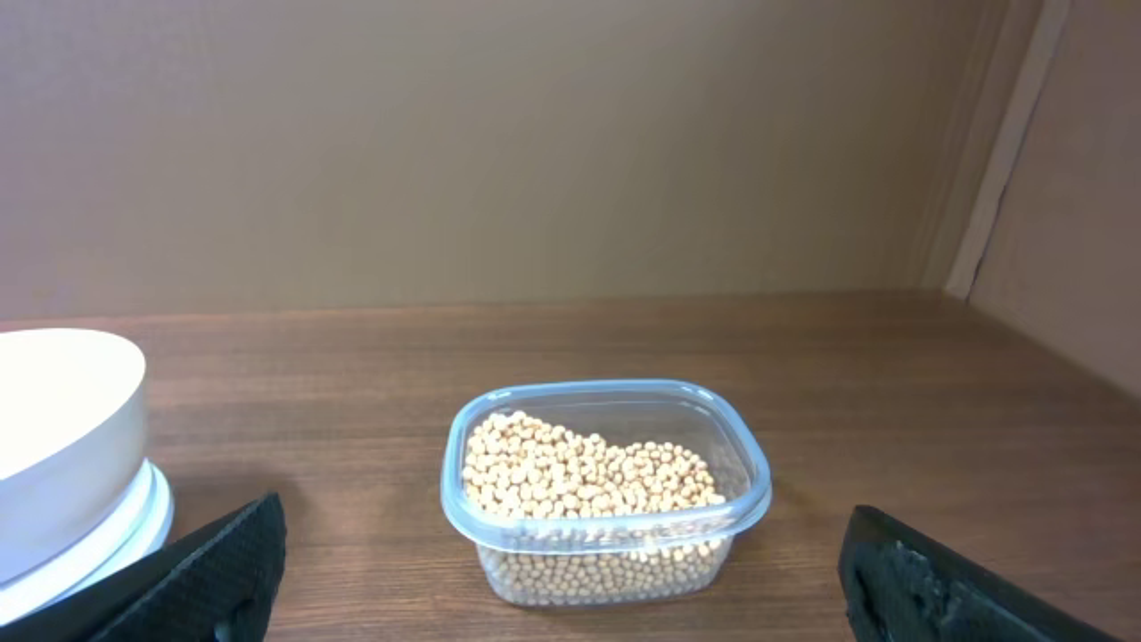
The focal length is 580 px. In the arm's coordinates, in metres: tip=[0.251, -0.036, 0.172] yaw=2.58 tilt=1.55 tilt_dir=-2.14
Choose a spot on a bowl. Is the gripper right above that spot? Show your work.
Bowl: pixel (73, 493)
Spot straight below the gripper: below the image
Offset right in the image ~ -0.220 m
Offset up in the image ~ 0.128 m
Image right, in the arm's axes = (cos(yaw), sin(yaw)) = (cos(2.58), sin(2.58)) = (-0.846, 0.533)
Image up, in the arm's axes = (-sin(yaw), cos(yaw)) = (-0.533, -0.846)
Move = offset right * image right + offset up * image up = -0.220 * (-0.846, 0.533) + 0.128 * (-0.533, -0.846) = (0.118, -0.226) m
New position = tip + move = (0.251, -0.036) + (0.118, -0.226) = (0.369, -0.262) m
Length of the move = sqrt(0.118**2 + (-0.226)**2) = 0.255 m
Lined up (within 0.02 m)? 0.255 >= 0.02, so no
